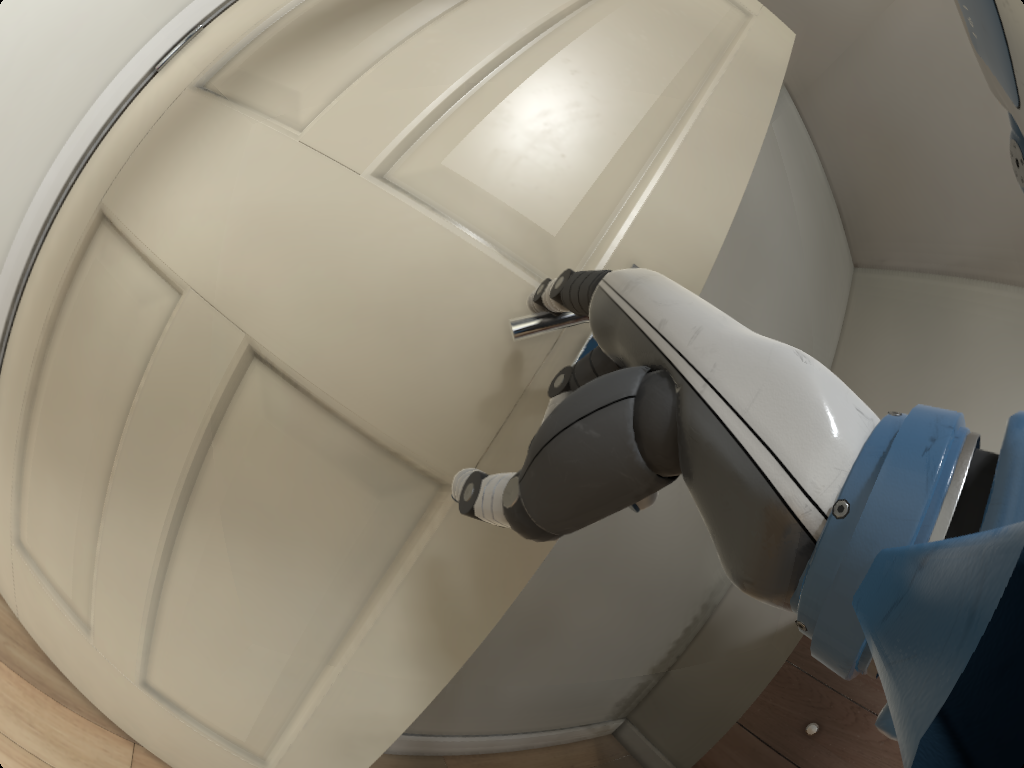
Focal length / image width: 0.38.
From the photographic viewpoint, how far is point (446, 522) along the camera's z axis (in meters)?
0.320

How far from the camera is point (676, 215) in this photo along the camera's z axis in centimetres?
36.3

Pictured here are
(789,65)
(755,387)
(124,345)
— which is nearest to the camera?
(755,387)

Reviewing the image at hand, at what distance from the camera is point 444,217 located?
12.80 inches

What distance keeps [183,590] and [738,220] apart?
4.060 feet

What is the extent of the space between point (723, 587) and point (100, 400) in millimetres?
1714

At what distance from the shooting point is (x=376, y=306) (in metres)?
0.309

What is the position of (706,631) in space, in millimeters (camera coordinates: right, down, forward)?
(753, 958, 1139)

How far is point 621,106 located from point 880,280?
1.851 metres

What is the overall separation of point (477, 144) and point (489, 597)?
439 millimetres

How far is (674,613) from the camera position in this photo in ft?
3.305

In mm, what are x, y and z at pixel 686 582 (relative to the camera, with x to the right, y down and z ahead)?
(534, 608, 985)

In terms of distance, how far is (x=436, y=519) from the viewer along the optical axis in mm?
321

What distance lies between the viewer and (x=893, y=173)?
0.794 metres

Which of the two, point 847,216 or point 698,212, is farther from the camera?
point 847,216

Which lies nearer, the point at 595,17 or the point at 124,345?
the point at 124,345

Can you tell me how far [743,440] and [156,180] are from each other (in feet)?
1.785

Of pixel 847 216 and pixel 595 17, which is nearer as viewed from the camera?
pixel 595 17

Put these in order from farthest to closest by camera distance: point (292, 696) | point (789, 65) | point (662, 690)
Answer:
1. point (662, 690)
2. point (789, 65)
3. point (292, 696)

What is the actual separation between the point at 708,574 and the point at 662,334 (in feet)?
4.241

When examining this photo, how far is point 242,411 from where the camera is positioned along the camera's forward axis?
29.4 cm

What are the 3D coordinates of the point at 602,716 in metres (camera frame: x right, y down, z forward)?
(0.334, 1.226, 1.015)

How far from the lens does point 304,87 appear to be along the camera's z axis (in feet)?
0.954
